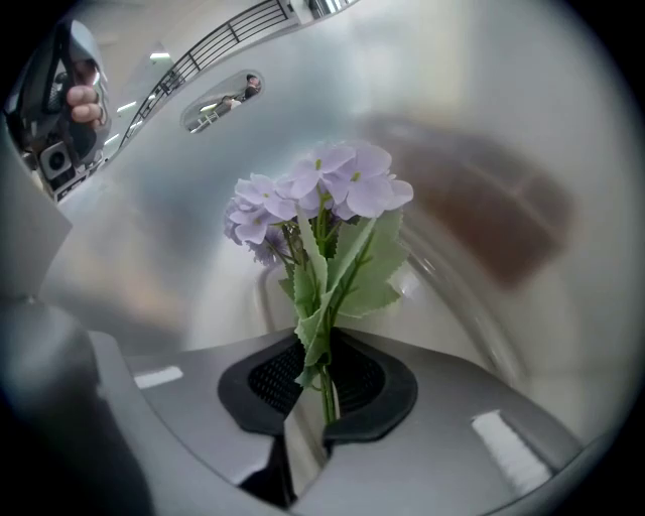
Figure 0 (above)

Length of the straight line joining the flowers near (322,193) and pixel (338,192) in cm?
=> 1.0 cm
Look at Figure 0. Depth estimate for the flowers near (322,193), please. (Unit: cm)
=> 9.0 cm
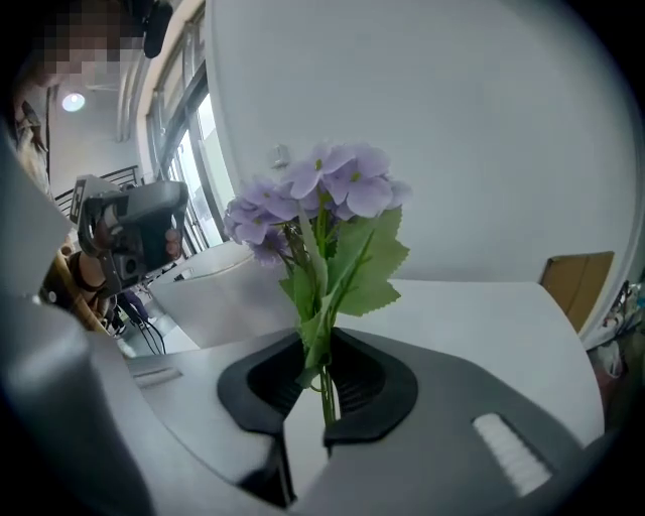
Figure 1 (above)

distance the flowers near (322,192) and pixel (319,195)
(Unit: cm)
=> 0.3 cm
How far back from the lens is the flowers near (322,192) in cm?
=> 9.3 cm
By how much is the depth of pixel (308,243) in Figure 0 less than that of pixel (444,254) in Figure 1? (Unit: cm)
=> 37.7 cm
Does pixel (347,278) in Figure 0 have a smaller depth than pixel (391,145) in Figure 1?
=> Yes
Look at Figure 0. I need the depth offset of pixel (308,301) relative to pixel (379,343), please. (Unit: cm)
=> 2.3 cm
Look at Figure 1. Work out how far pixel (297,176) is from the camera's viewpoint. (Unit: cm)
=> 9.3 cm
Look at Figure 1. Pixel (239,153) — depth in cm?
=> 66.0 cm
